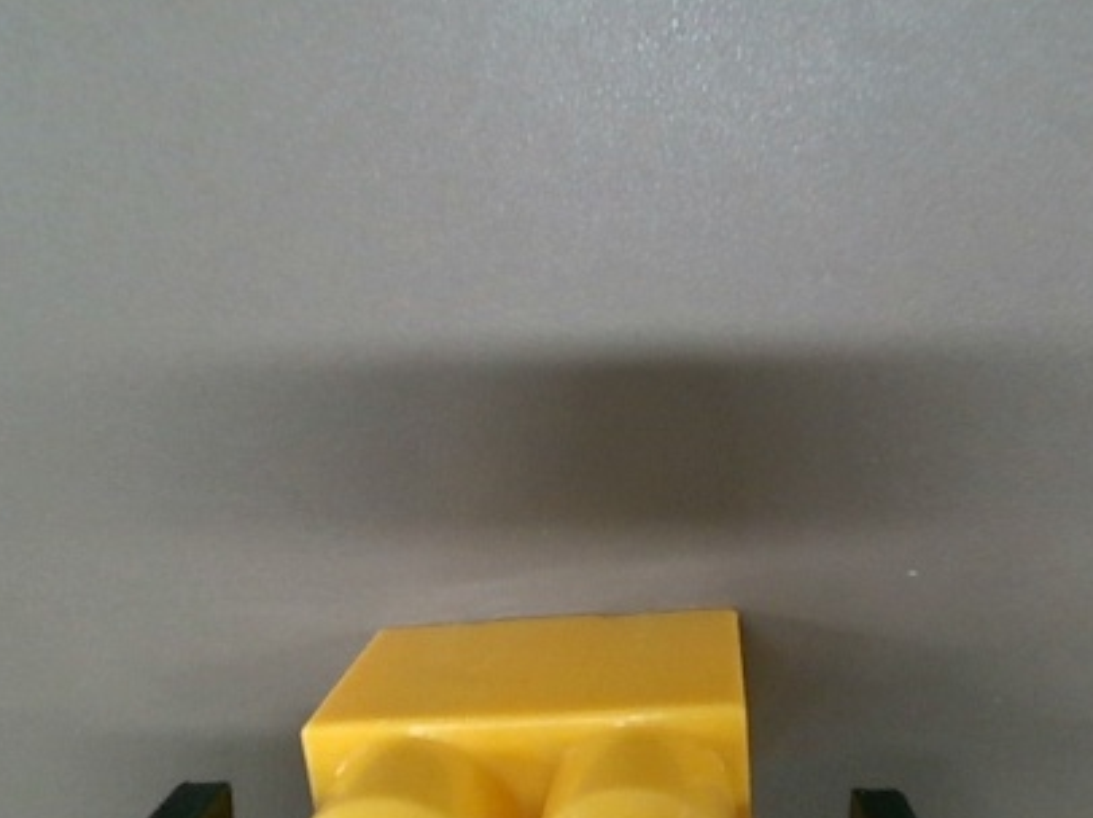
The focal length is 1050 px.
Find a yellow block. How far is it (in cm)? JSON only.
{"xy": [539, 762], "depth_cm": 14.2}
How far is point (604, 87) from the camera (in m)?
0.162
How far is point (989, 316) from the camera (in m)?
0.165
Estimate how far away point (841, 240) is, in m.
0.164
